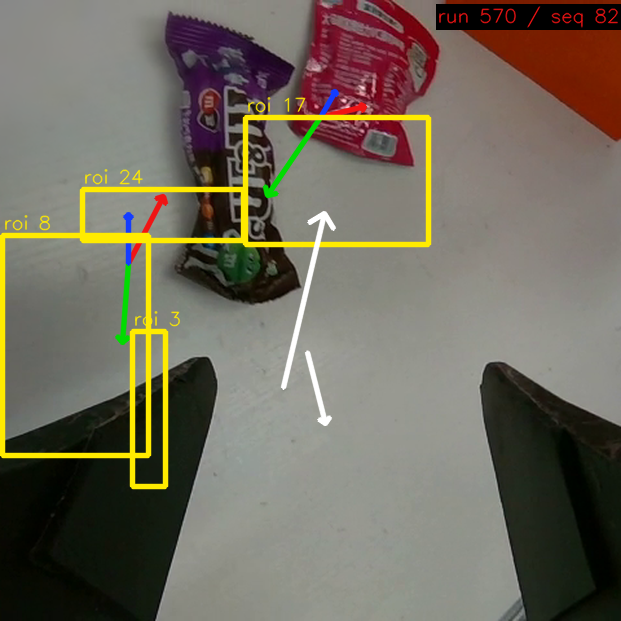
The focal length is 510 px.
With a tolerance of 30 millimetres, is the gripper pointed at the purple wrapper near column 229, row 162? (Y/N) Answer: N
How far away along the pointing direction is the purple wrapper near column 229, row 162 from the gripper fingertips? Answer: 119 millimetres
